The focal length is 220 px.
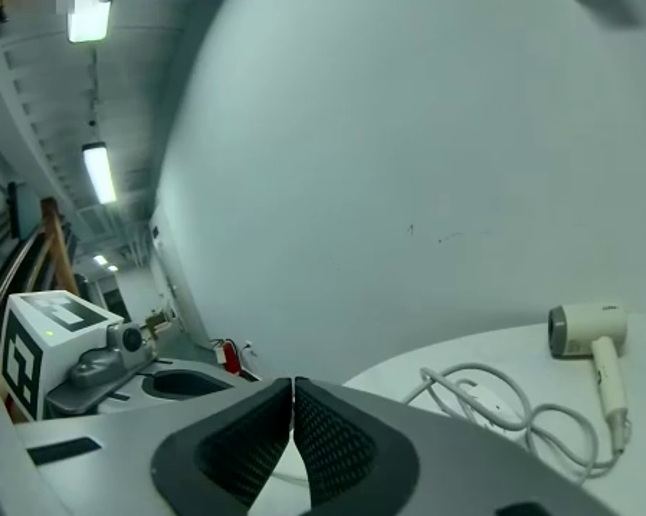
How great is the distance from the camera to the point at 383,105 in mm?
409

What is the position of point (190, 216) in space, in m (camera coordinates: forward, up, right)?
(1.358, 0.307, -0.932)

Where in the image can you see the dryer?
[596, 335]

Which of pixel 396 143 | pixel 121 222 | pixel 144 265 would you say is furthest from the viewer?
pixel 144 265

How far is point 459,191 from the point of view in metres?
0.374

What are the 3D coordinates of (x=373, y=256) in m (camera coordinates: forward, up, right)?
(0.540, 0.004, 0.126)

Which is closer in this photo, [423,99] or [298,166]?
[423,99]

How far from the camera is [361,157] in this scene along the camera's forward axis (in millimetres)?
482

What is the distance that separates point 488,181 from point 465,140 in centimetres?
8.4

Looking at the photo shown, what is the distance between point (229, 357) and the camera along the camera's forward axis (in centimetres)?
138.6

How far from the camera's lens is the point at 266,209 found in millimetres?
772

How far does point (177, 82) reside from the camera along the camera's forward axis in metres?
0.987

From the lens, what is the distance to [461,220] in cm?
38.7

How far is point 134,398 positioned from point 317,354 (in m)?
0.783

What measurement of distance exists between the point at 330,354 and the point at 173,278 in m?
2.420

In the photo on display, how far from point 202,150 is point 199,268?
925 millimetres

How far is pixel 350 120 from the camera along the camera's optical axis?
46.6 cm

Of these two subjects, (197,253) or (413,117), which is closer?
(413,117)
